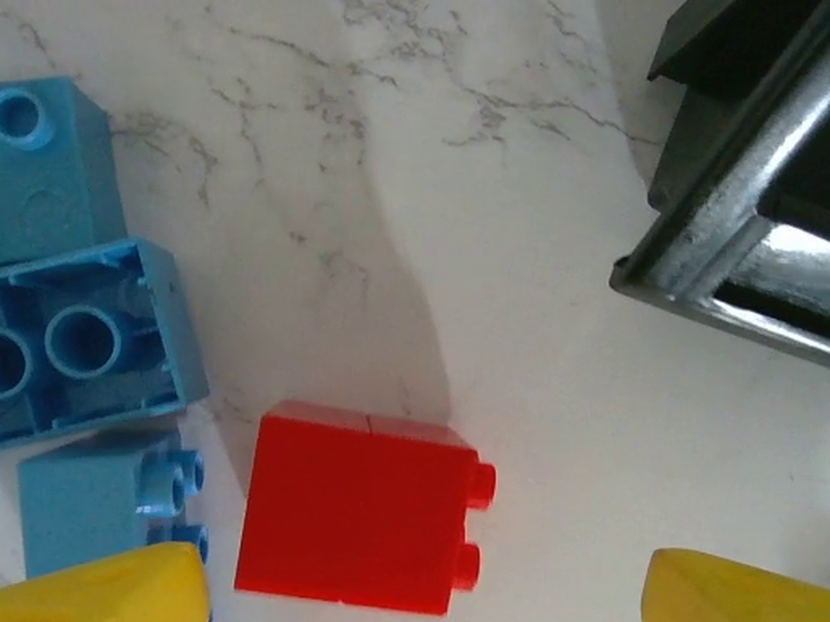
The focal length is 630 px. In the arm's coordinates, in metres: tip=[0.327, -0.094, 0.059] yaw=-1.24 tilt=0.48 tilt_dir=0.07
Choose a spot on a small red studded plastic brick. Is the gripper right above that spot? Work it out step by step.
Small red studded plastic brick: pixel (365, 512)
Where the gripper would land: (412, 543)
Error right in the image ~ -0.009 m
Error up in the image ~ 0.005 m
Image right, in the arm's axes = (cos(yaw), sin(yaw)) = (cos(-1.24), sin(-1.24)) = (0.325, -0.946)
Image up, in the arm's axes = (-sin(yaw), cos(yaw)) = (0.946, 0.325)
Move = error right * image right + error up * image up = -0.009 * (0.325, -0.946) + 0.005 * (0.946, 0.325) = (0.002, 0.010) m
Goal = tip + move = (0.327, -0.094) + (0.002, 0.010) = (0.329, -0.084) m
Distance to move = sqrt(0.002**2 + 0.010**2) = 0.010 m
Lined up (within 0.02 m)? 0.010 < 0.02, so yes
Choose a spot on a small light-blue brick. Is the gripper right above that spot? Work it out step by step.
Small light-blue brick: pixel (107, 491)
Where the gripper would land: (412, 543)
Error right in the image ~ -0.053 m
Error up in the image ~ 0.010 m
Image right, in the arm's axes = (cos(yaw), sin(yaw)) = (cos(-1.24), sin(-1.24)) = (0.325, -0.946)
Image up, in the arm's axes = (-sin(yaw), cos(yaw)) = (0.946, 0.325)
Move = error right * image right + error up * image up = -0.053 * (0.325, -0.946) + 0.010 * (0.946, 0.325) = (-0.008, 0.053) m
Goal = tip + move = (0.327, -0.094) + (-0.008, 0.053) = (0.319, -0.041) m
Distance to move = sqrt((-0.008)**2 + 0.053**2) = 0.054 m
Lined up (within 0.02 m)? 0.054 >= 0.02, so no
